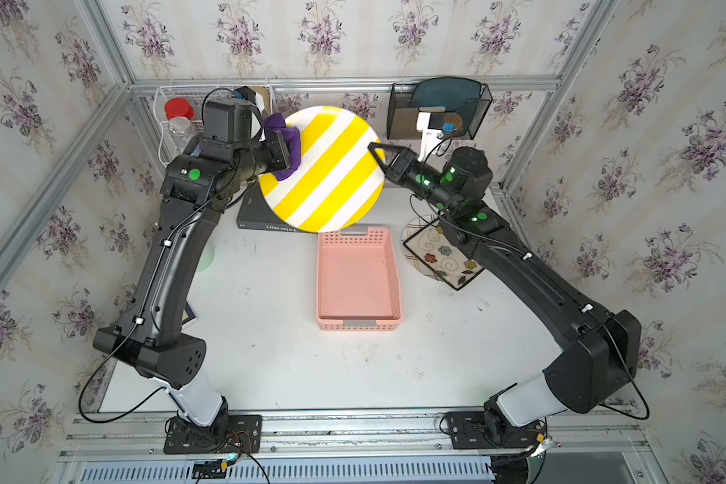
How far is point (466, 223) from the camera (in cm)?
57.1
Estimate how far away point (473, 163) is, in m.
0.539
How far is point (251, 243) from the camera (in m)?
1.081
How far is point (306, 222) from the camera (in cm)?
68.4
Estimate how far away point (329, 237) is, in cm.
103.2
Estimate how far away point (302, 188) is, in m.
0.695
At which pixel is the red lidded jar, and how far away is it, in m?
(173, 107), 0.928 m
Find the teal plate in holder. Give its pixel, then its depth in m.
(454, 96), 0.939 m
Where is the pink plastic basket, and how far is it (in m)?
(352, 260), 1.038 m
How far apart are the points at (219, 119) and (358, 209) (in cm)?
31.2
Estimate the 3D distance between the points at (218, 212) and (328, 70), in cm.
66.5
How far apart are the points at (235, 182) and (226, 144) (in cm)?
5.2
